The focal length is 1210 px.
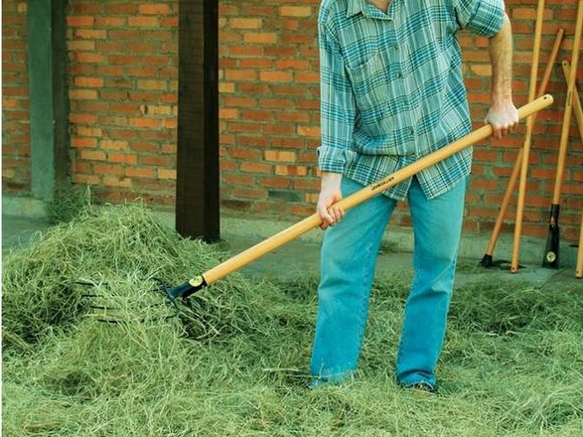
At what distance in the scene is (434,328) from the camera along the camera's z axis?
423 cm

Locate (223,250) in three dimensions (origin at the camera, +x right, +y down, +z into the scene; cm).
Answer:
(-33, 16, 589)

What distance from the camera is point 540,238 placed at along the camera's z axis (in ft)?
21.3

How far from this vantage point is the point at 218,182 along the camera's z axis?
5.93 metres

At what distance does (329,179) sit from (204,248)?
1552 millimetres

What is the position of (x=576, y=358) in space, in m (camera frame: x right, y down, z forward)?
(1.10, 0.54, 4.65)

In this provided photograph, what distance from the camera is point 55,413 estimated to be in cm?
397

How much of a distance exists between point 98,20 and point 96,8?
2.9 inches

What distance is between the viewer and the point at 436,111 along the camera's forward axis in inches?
159

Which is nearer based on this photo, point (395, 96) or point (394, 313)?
point (395, 96)

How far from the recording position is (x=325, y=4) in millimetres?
3937

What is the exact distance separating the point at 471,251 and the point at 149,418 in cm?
317

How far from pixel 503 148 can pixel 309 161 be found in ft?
3.88

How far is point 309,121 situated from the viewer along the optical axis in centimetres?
705

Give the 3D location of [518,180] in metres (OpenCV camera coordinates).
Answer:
(1.24, -0.21, 6.56)

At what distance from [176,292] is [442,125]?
113 centimetres

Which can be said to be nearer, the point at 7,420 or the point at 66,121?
the point at 7,420

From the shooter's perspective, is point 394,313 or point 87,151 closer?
point 394,313

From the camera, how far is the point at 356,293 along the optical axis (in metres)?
4.16

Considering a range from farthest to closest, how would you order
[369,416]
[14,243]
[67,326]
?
[14,243] > [67,326] > [369,416]

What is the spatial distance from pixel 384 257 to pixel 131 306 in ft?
8.06

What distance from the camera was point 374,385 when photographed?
13.7ft

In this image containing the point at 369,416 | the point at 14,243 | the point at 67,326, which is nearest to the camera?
the point at 369,416
